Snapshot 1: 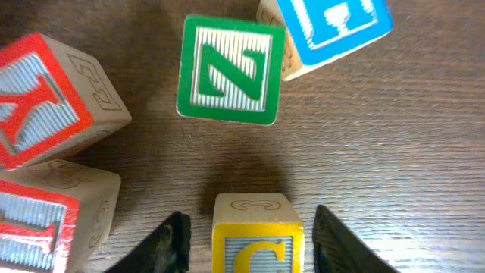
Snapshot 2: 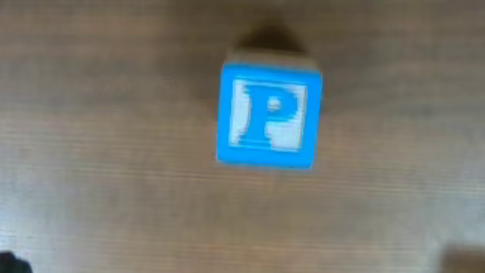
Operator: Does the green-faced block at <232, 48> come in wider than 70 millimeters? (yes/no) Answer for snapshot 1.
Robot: No.
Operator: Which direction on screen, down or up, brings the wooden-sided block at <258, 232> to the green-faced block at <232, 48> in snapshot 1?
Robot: Up.
